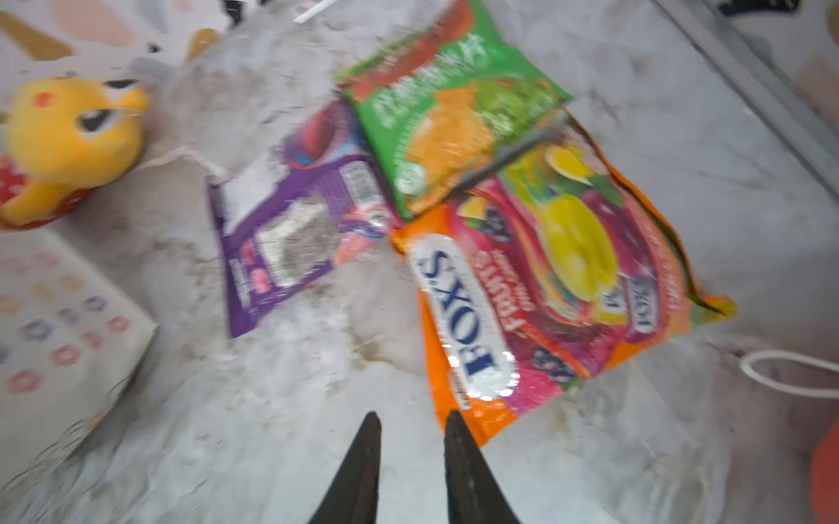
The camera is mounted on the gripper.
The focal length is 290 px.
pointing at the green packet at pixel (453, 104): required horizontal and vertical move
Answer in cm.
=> Move the gripper 3.0 cm to the right and 8.6 cm up.
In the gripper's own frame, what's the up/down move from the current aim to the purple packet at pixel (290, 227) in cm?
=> Target offset 1.0 cm up.
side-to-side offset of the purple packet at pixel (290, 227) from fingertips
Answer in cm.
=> Just about 8.9 cm to the left.
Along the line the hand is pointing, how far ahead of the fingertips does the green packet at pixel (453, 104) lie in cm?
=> That'd be 15.8 cm.
